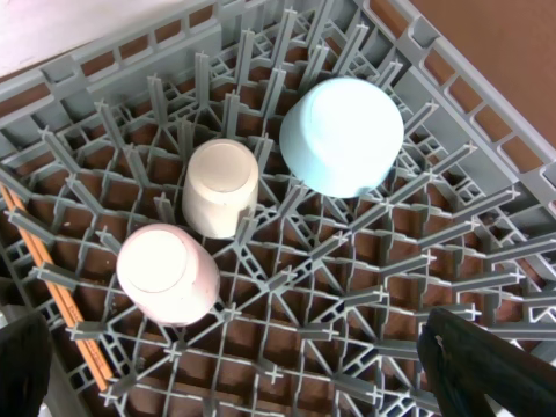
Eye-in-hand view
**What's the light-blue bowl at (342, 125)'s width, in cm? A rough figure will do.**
11

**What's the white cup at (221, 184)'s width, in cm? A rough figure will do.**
6

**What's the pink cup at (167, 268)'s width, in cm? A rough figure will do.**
6

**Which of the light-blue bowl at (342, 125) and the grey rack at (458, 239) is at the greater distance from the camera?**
grey rack

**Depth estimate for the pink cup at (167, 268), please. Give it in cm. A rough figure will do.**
25

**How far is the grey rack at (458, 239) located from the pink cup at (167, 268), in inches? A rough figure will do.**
12

